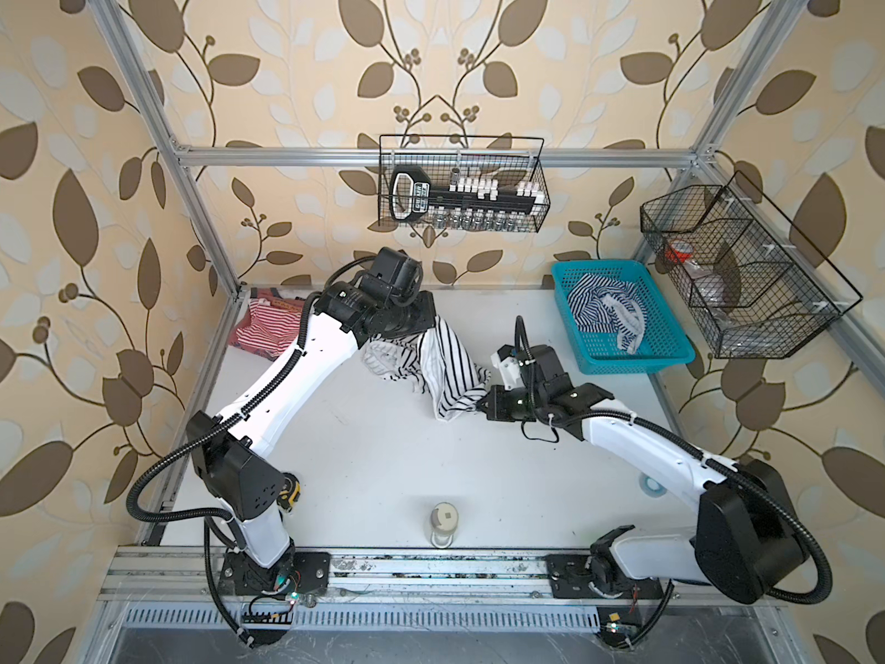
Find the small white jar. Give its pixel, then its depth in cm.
(444, 517), 72.2 cm
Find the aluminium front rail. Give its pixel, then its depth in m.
(369, 591), 0.741 m
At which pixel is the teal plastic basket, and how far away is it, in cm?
(620, 319), 109.4 cm
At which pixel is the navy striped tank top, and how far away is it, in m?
(598, 304), 1.138 m
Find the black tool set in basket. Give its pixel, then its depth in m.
(458, 200), 0.851 m
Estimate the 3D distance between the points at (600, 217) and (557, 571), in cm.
84.4
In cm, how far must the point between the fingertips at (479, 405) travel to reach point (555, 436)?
18.5
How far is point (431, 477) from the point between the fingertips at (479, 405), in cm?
19.6
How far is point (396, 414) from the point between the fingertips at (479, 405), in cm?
21.2
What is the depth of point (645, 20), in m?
0.75
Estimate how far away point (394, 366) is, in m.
1.03
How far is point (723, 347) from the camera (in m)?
0.68
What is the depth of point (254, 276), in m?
1.22
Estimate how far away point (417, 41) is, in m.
0.77
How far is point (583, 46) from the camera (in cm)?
77.8
